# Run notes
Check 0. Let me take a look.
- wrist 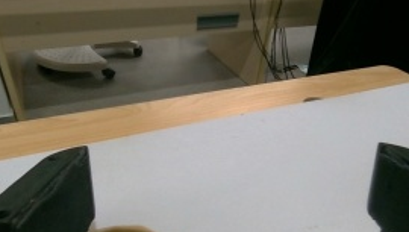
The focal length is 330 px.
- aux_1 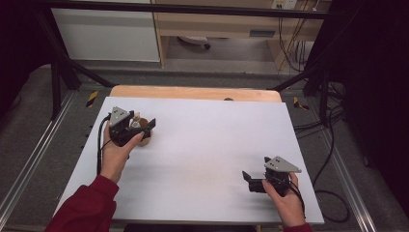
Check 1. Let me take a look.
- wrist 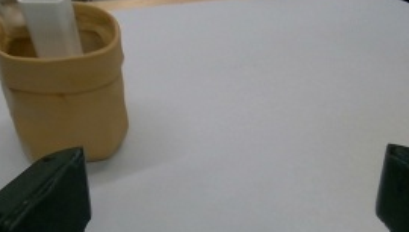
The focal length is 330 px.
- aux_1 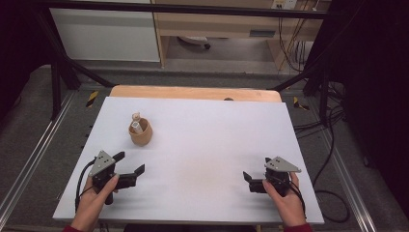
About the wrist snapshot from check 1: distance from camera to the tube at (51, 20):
165 millimetres.
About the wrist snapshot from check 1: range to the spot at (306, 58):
365 millimetres.
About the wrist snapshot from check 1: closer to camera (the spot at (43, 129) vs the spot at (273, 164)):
The spot at (43, 129).
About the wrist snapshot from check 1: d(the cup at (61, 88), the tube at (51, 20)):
34 millimetres.
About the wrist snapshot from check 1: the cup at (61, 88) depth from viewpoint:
166 millimetres.
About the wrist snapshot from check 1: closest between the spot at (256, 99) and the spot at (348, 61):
The spot at (256, 99).
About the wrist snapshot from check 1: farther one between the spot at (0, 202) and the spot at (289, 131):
The spot at (289, 131).
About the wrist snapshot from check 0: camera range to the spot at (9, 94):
1251 millimetres.
